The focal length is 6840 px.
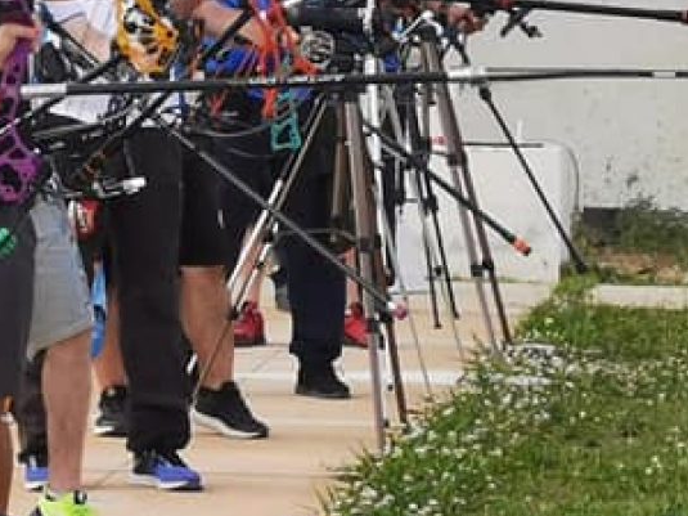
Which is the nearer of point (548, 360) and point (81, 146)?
point (81, 146)

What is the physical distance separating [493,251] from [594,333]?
17.1 ft

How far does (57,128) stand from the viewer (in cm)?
1818

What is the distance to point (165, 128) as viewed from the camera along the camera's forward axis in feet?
66.1

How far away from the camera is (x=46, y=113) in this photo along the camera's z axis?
60.5 feet

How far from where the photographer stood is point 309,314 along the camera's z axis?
2569cm

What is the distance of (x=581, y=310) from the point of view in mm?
30865

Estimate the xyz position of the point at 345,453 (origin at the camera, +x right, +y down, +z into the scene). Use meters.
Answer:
(0.00, 0.65, 22.85)

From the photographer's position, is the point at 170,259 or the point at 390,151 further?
the point at 390,151

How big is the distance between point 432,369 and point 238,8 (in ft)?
25.3

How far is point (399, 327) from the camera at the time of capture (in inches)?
1194

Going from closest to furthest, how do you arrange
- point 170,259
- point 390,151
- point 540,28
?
point 170,259, point 390,151, point 540,28

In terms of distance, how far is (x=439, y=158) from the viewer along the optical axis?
108 ft

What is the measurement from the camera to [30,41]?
1400cm

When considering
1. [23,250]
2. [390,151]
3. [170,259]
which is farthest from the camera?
[390,151]

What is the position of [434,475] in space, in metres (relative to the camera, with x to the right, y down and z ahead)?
(0.27, 0.66, 20.83)

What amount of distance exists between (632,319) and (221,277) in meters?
7.54

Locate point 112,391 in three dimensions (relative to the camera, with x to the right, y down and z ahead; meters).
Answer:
(-0.81, 0.47, 23.83)

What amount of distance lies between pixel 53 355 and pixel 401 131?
838 centimetres

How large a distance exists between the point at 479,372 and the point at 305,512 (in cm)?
613

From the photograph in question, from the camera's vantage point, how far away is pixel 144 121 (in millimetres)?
18416

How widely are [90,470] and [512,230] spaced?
12820 millimetres

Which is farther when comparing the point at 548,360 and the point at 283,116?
the point at 548,360
